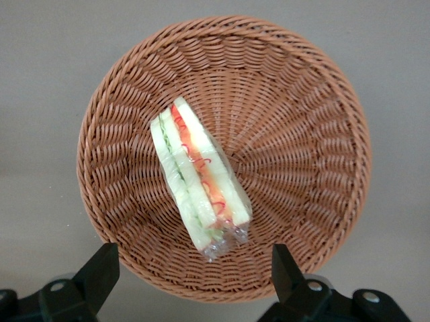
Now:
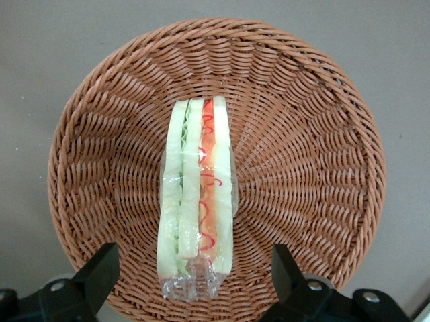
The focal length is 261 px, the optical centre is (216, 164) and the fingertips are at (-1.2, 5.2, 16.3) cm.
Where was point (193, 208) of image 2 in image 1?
[198, 190]
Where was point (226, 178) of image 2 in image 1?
[211, 154]
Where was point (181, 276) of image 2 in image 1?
[215, 241]
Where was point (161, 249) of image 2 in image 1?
[190, 230]
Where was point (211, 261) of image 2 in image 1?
[230, 219]
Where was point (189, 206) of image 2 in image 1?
[195, 190]
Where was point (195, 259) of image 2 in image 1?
[217, 224]
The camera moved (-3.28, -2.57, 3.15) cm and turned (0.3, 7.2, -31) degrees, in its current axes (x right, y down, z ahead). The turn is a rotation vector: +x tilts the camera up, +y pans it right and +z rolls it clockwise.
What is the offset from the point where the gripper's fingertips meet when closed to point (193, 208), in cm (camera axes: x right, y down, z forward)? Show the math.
In image 1: (198, 190)
Lens distortion: small
With the camera's turn undone = (198, 190) rotated by (-0.3, -7.2, 31) degrees = (155, 170)
Shift in x = 155 - 193 = -38 px
Pixels from centre = 155 - 216 = -61 px
Depth = (focal length * move right - pixels from centre * move ahead) / shift = (261 * (-3.28) - (-61) * 3.15) / (-38) = (-856.08 - (-192.15)) / (-38) = -663.93 / (-38) = 17.5 cm
Right of the camera = (x - centre x) * depth / focal length = (193 - 216) * 17.5 / 261 = -1.5 cm
Down from the camera = (y - centre y) * depth / focal length = (208 - 164) * 17.5 / 261 = 3.0 cm
From the fingertips = (right, down, depth) - fingertips = (-1.5, 3.0, 17.5) - (-1.2, 5.2, 16.3) = (-0.3, -2.2, 1.2) cm
If I closed now, would that point be between the fingertips? no
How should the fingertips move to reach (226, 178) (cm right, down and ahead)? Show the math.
In image 1: (211, 154)
Lens distortion: small
With the camera's turn undone = (211, 154) rotated by (-0.3, -7.2, 31) degrees = (185, 145)
Shift in x = 185 - 226 = -41 px
Pixels from centre = 185 - 216 = -31 px
Depth = (focal length * move right - pixels from centre * move ahead) / shift = (261 * (-3.28) - (-31) * 3.15) / (-41) = (-856.08 - (-97.65)) / (-41) = -758.43 / (-41) = 18.5 cm
Right of the camera = (x - centre x) * depth / focal length = (226 - 216) * 18.5 / 261 = 0.7 cm
Down from the camera = (y - centre y) * depth / focal length = (178 - 164) * 18.5 / 261 = 1.0 cm
From the fingertips = (right, down, depth) - fingertips = (0.7, 1.0, 18.5) - (-1.2, 5.2, 16.3) = (1.9, -4.2, 2.2) cm
If I closed now, would that point be between the fingertips? no
